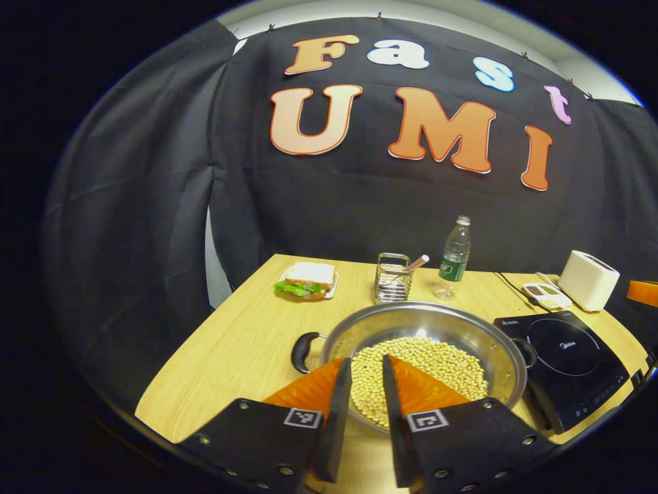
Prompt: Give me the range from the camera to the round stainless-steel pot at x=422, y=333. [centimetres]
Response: Roughly 33.2 cm.

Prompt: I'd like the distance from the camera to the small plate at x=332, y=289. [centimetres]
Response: The small plate at x=332, y=289 sits about 51.9 cm away.

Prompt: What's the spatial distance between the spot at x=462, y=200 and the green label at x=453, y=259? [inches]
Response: Looks like 13.0 in.

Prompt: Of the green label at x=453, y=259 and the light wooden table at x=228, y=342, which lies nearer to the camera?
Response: Pretty sure it's the light wooden table.

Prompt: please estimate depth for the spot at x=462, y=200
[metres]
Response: That's 0.643 m.

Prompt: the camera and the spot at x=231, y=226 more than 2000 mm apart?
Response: Nope.

